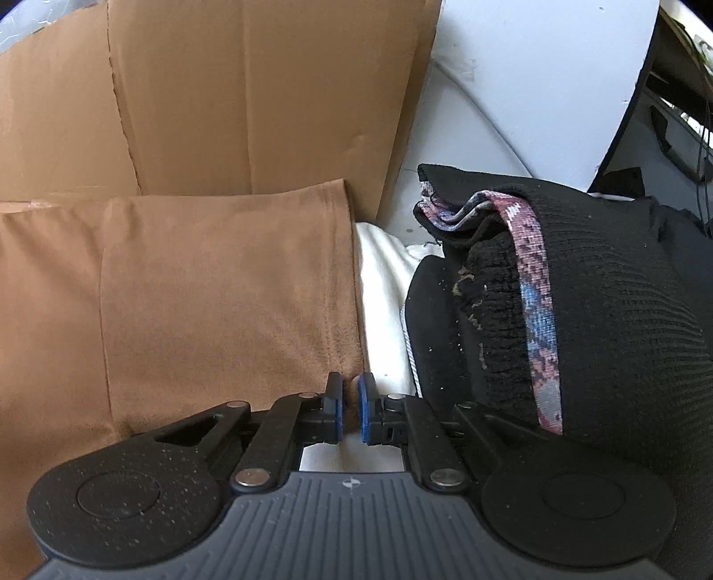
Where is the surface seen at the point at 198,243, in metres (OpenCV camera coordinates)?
(-0.110, -0.041, 0.209)

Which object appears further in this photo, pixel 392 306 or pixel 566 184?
pixel 566 184

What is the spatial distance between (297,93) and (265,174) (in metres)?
0.07

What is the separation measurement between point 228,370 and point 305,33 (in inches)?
8.03

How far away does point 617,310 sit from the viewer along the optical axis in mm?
71

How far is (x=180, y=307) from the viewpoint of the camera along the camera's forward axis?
0.17 metres

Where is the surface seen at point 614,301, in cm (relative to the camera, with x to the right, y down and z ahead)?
(7.2, -0.1, 7.2)

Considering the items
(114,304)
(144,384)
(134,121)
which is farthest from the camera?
(134,121)

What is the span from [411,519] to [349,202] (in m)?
0.24

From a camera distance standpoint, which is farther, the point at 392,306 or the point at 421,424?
the point at 392,306

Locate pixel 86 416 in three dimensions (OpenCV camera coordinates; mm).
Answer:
(-138, 58, 120)

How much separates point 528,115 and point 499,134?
3.3 centimetres

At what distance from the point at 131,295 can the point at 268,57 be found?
177 millimetres

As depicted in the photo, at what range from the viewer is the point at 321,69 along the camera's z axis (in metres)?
0.17

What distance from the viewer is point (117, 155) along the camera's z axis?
0.731 ft

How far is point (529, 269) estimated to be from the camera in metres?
0.08

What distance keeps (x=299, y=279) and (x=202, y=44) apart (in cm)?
18.0

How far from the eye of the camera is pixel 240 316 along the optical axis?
0.18 metres

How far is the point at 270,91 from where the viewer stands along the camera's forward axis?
187 mm

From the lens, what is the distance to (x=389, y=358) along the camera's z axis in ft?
0.58

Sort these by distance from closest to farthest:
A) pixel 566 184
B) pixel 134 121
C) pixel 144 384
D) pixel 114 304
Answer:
pixel 144 384 → pixel 114 304 → pixel 134 121 → pixel 566 184

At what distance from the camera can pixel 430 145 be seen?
239mm

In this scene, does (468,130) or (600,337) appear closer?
(600,337)
